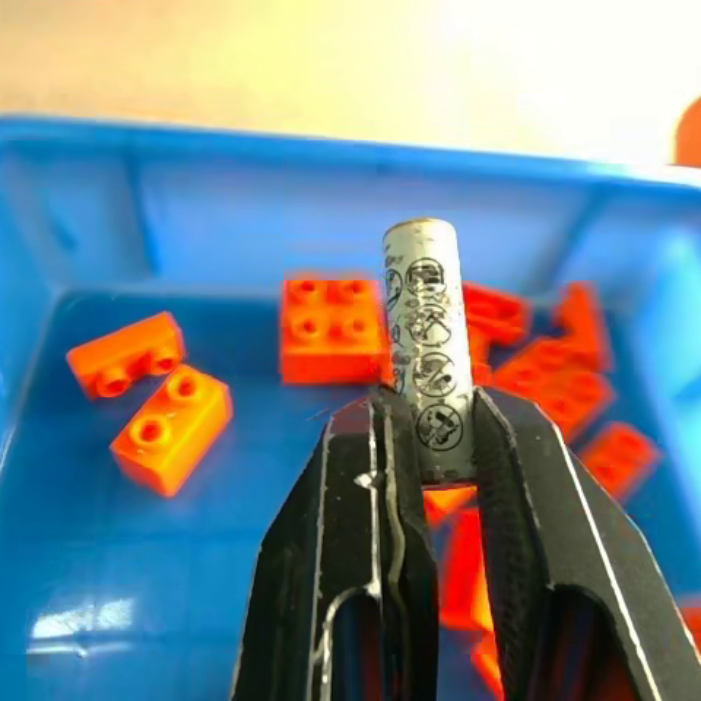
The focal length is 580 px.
Looking at the picture, what's the actual width of the silver-grey battery at pixel (427, 324) (m)? Digits only.
0.013
Checking: how far is the silver-grey battery at pixel (427, 324) from my camera right now (m)? Digits only.
0.102
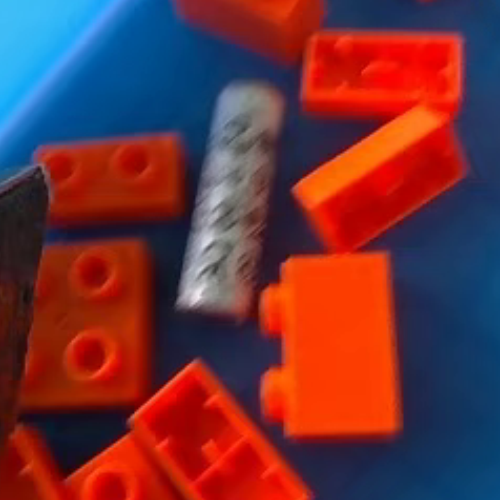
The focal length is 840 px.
Checking: how far is the silver-grey battery at pixel (223, 248) from my camera right now (m)? Digits only.
0.150
